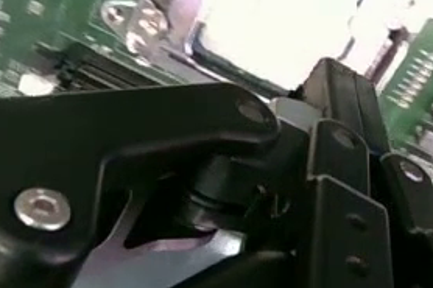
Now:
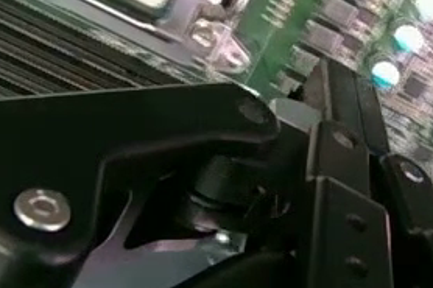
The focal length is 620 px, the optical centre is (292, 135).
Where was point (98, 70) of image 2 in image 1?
hidden
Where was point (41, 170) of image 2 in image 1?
on the gripper
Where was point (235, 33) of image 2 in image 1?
hidden
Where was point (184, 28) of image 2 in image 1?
hidden
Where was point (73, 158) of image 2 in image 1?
on the gripper
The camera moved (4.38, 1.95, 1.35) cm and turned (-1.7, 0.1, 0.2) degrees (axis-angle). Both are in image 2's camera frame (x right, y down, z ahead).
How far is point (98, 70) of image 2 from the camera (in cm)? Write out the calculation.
Match in image 1: hidden, so can't triangulate
Depth ~ 21.5 cm
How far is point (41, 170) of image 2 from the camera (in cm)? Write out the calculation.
Match in image 1: it moves with the camera, so can't triangulate
Depth ~ 7.9 cm
